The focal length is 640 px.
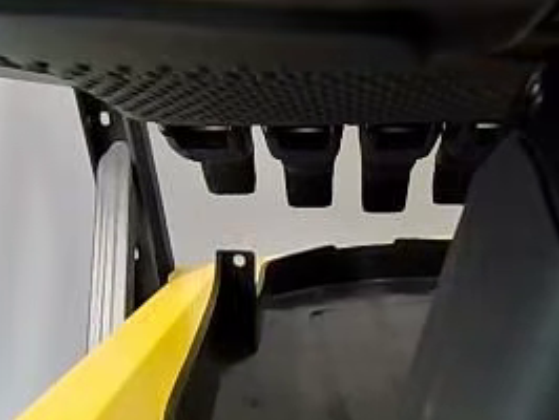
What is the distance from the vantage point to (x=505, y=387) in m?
0.05

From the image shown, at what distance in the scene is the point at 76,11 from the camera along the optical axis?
57 millimetres

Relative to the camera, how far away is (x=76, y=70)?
0.07 m

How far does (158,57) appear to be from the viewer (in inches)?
2.63

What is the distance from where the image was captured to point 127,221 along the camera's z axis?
1.804ft

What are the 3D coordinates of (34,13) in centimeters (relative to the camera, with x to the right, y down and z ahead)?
(-2.0, -1.6, 5.8)

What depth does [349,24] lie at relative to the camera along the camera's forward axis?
55 millimetres

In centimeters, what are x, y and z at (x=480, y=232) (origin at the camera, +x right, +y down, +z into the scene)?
(1.9, 0.2, 6.0)

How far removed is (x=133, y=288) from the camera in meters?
0.58

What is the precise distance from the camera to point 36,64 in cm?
7.0

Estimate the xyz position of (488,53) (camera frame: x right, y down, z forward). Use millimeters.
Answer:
(19, -14, 58)

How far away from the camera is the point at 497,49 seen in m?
0.06
